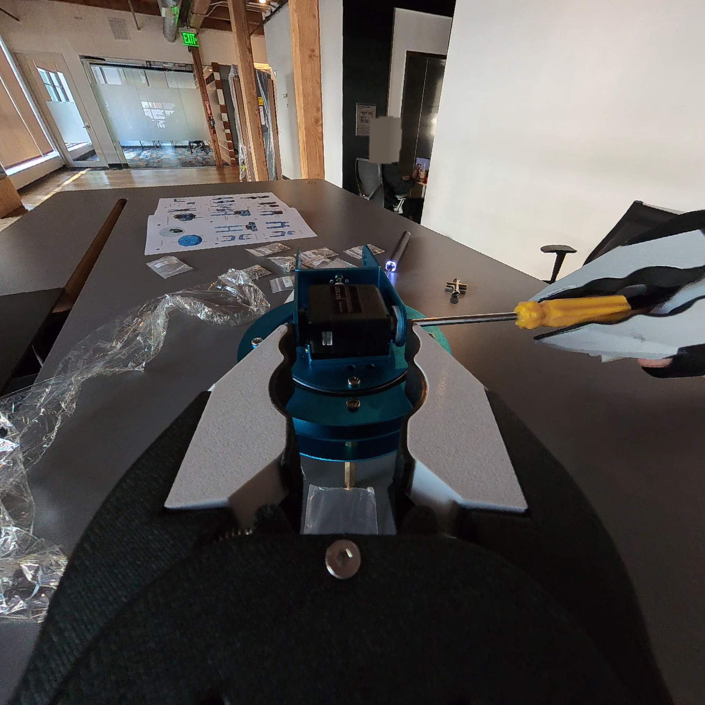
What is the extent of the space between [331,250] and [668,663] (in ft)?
1.668

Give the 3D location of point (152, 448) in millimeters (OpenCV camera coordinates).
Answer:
(-50, 24, 74)

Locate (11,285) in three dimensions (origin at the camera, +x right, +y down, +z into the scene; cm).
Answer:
(-43.5, -8.5, 37.7)

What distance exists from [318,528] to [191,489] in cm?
11.8

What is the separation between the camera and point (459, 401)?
8.8 centimetres

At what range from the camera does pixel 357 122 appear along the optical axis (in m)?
4.738

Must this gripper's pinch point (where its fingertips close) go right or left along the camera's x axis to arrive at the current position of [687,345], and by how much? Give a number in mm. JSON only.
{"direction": "right", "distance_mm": 179}

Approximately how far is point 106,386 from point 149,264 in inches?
10.14

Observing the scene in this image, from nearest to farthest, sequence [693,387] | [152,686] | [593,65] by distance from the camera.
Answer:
[152,686], [693,387], [593,65]

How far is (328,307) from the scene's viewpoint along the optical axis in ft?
0.495

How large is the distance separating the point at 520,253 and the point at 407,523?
2976 mm

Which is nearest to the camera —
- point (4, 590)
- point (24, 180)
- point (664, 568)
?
point (4, 590)

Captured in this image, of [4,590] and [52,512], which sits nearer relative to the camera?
[4,590]

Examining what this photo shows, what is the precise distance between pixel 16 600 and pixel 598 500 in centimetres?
30.0

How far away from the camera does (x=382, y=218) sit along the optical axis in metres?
0.667

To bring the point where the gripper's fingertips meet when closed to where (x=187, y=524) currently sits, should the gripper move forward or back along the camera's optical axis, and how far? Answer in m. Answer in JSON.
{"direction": "back", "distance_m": 0.094}

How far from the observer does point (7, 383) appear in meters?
0.246

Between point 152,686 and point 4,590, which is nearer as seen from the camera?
point 152,686

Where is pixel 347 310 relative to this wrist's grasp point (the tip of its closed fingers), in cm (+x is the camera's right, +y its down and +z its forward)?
(-0.2, -0.7, -0.3)

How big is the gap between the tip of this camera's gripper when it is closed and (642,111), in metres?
2.602

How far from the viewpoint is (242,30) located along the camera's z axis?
3.579m

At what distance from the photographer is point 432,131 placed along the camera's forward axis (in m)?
4.998

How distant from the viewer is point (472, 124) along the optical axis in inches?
103.27

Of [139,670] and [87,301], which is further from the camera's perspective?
[87,301]

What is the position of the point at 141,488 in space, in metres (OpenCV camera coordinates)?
(-0.047, 0.030, 0.065)

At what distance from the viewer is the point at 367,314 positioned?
0.483 ft

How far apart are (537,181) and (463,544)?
293.0 centimetres
